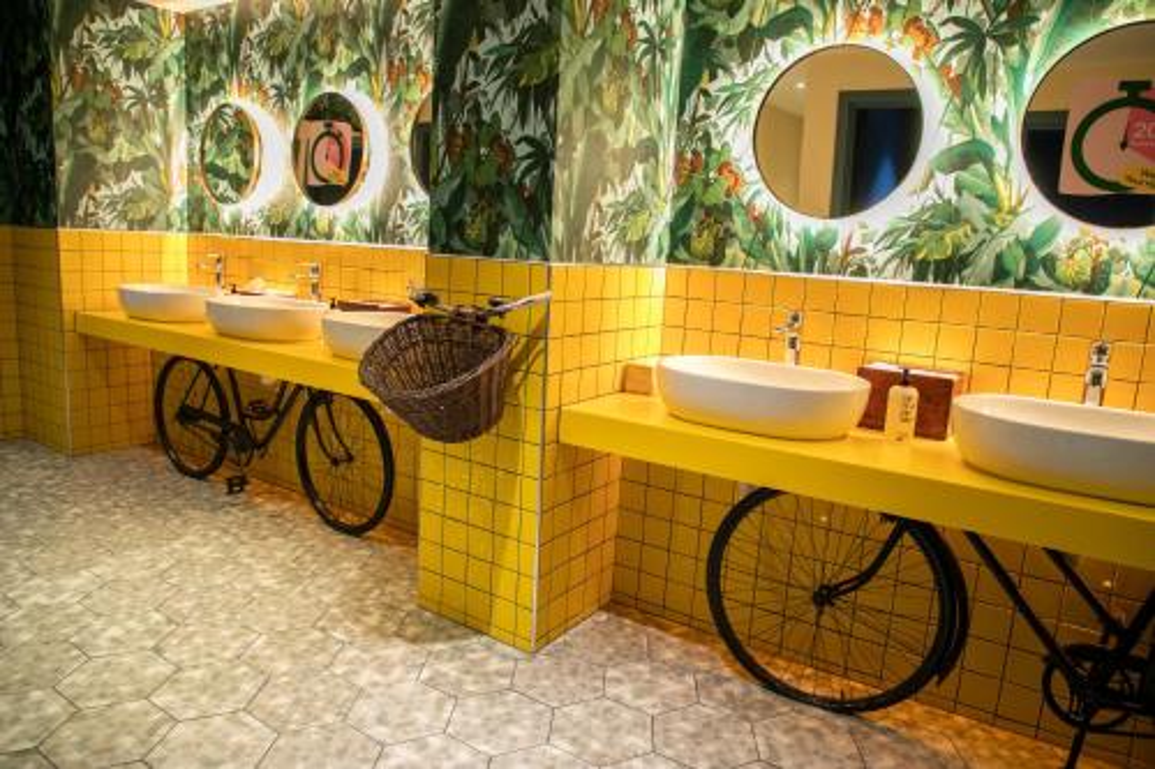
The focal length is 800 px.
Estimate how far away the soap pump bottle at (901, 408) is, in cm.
233.8
